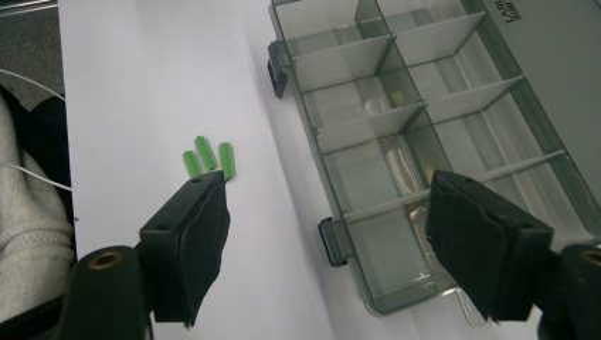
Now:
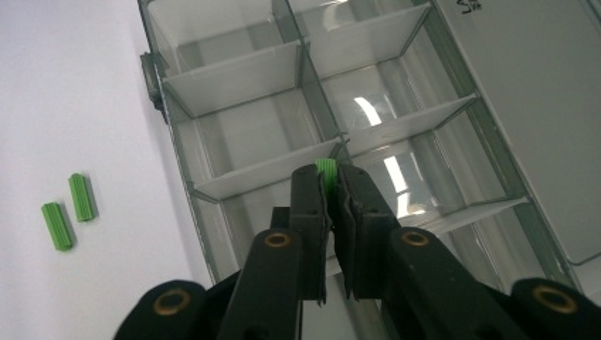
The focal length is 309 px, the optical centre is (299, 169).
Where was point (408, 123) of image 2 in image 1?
[468, 98]
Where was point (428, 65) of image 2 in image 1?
[477, 62]
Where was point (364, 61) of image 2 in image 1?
[427, 57]
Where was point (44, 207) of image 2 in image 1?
[185, 154]
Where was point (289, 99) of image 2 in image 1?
[368, 84]
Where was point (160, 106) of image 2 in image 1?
[283, 81]
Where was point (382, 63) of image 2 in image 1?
[439, 59]
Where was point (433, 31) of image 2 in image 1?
[485, 33]
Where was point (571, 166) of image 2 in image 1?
[596, 142]
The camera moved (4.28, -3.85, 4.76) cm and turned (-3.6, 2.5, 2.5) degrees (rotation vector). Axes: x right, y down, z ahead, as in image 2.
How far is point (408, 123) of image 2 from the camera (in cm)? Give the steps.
Same point in image 1: (468, 98)
Lens distortion: small
Corrected for the turn = (468, 98) rotated by (3.6, -2.5, -2.5) degrees = (450, 72)
Parallax in y = 72 - 123 = -51 px
Pixels from centre = 72 - 169 = -97 px
Depth = (focal length * move down - pixels from centre * move ahead) / parallax = (309 * (-3.85) - (-97) * 4.76) / (-51) = (-1189.65 - (-461.72)) / (-51) = -727.93 / (-51) = 14.3 cm
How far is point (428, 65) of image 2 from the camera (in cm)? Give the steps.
Same point in image 1: (477, 62)
Lens distortion: small
Corrected for the turn = (477, 62) rotated by (3.6, -2.5, -2.5) degrees = (458, 35)
Parallax in x = 458 - 428 = 30 px
Pixels from centre = 458 - 299 = 159 px
Depth = (focal length * move right - pixels from centre * move ahead) / parallax = (309 * 4.28 - 159 * 4.76) / 30 = (1322.52 - 756.84) / 30 = 565.68 / 30 = 18.9 cm
